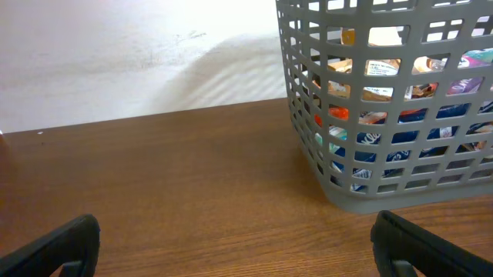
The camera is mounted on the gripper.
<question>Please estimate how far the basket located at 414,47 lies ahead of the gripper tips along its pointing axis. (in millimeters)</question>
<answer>Roughly 109 mm ahead of the tips.</answer>
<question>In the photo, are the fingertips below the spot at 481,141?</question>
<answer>Yes.</answer>
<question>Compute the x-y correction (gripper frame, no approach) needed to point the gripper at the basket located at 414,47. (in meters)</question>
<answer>In the gripper's frame, pointing the fingers straight at the basket located at 414,47 calls for a shift of 0.115 m to the right and 0.054 m up.</answer>
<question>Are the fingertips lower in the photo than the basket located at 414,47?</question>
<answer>Yes.</answer>
